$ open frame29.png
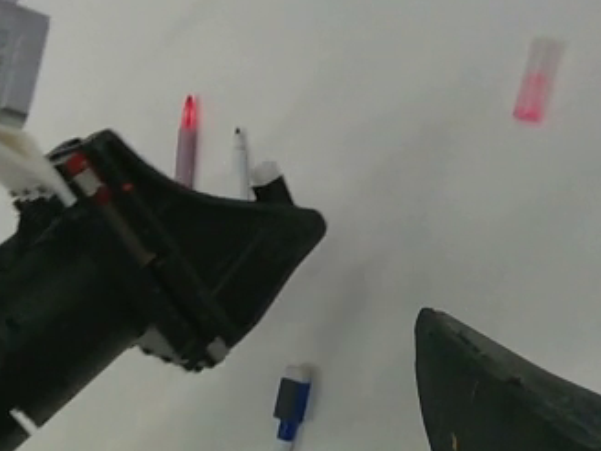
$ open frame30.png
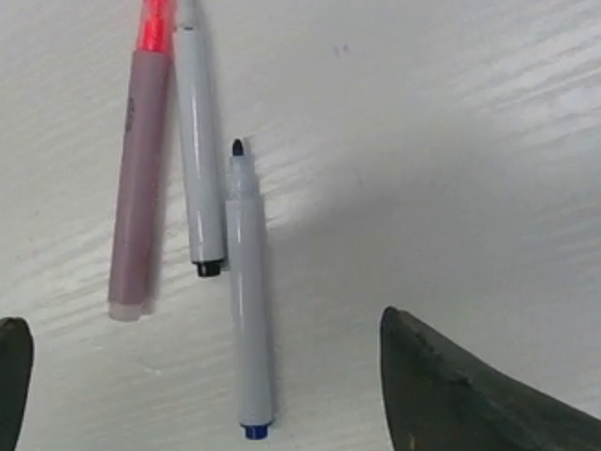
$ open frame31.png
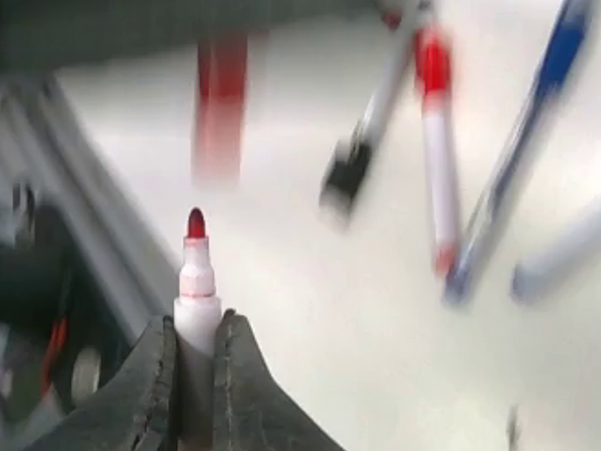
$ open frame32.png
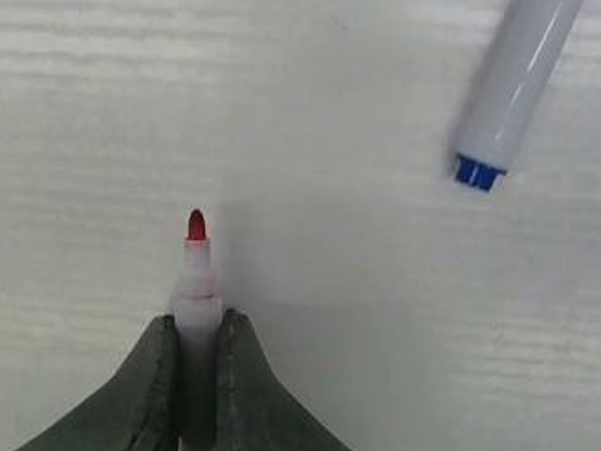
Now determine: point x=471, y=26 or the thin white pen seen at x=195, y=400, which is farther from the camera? point x=471, y=26
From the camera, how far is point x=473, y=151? 13.6 centimetres
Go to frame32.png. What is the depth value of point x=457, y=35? 13.7 centimetres
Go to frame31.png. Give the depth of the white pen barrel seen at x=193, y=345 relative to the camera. 12.5 centimetres
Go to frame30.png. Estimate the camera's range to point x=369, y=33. 20.1 centimetres
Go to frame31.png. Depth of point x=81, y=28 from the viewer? 11.0 centimetres
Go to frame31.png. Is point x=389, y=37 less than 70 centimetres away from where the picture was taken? yes
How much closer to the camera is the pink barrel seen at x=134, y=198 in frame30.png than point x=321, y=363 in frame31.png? 10.3 centimetres
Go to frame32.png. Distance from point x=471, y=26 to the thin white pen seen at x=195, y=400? 8.6 centimetres
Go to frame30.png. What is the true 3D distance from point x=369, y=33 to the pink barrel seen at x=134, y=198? 8.2 centimetres
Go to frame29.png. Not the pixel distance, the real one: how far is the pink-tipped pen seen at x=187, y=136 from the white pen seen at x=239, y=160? 4.8 centimetres
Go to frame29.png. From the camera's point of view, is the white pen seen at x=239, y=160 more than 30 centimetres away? yes
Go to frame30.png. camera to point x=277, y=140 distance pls 20.8 centimetres
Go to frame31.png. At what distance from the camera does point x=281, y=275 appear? 34.9 centimetres
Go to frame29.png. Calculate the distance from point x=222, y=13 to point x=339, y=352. 24.9 centimetres
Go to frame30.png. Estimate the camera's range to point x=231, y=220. 20.9 centimetres
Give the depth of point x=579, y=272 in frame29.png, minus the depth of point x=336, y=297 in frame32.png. 18.9 centimetres
